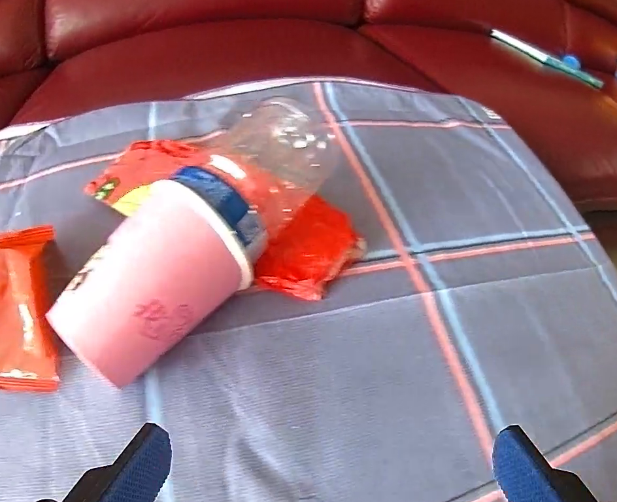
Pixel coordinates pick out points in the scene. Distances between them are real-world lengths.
How far does pixel column 153, row 461 sit from pixel column 23, row 208? Tell me briefly.
Answer: The distance is about 27.3 centimetres.
Tell me the distance from the camera to pixel column 604, row 423. Tell me briefly.
Answer: That's 18.1 centimetres.
Quick check: how far is pixel column 516, row 99 from pixel column 540, row 387? Tell me briefly.
Answer: They're about 60.4 centimetres apart.
Tell me how far into the scene pixel column 153, row 461 sits, measured from the camera. Tell me briefly.
Answer: That's 9.0 centimetres.
